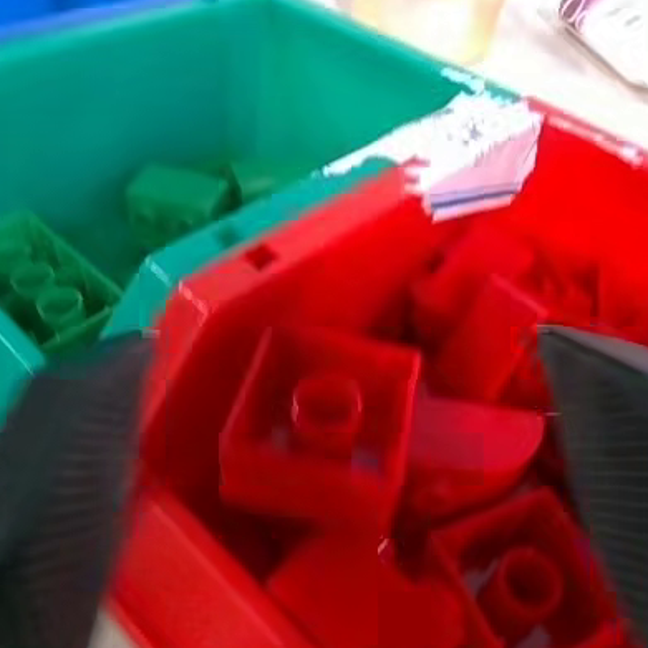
How wide does the red block located at (x=315, y=436) measure? Use a full sentence.
The red block located at (x=315, y=436) has a width of 37 mm.
